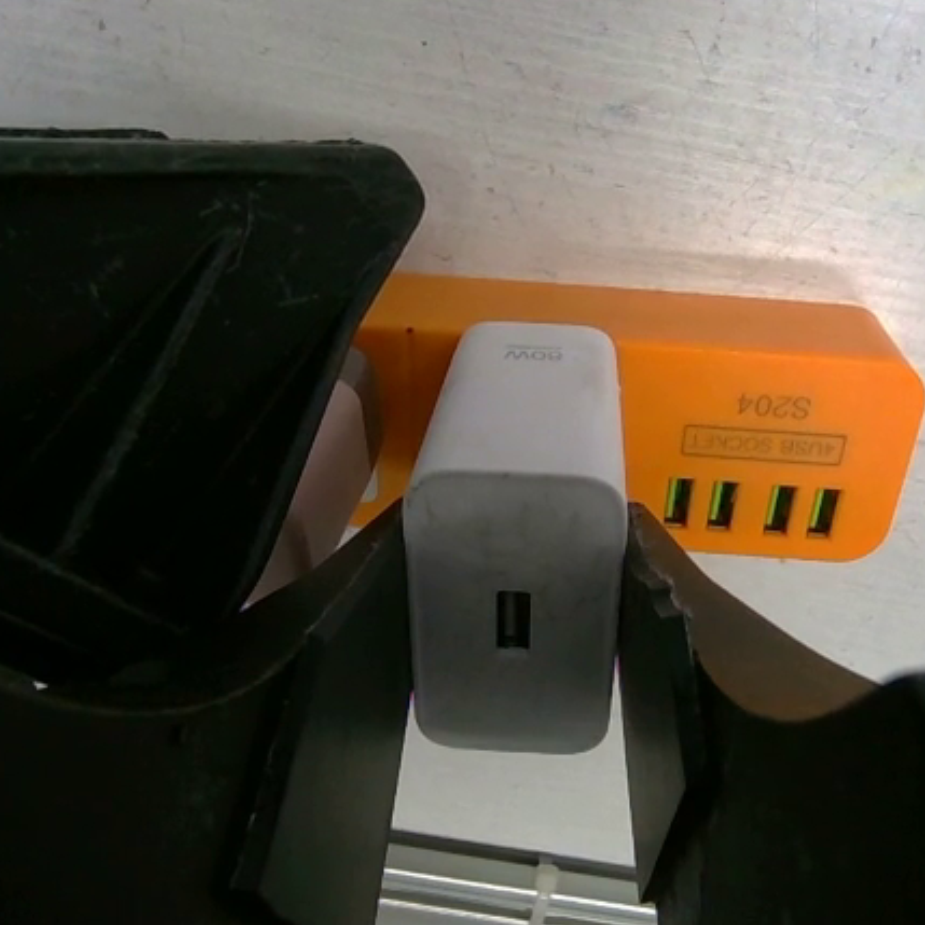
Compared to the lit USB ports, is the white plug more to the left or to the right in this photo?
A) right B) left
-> B
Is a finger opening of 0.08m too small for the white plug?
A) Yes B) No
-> B
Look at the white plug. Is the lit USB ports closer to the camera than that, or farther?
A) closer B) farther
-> B
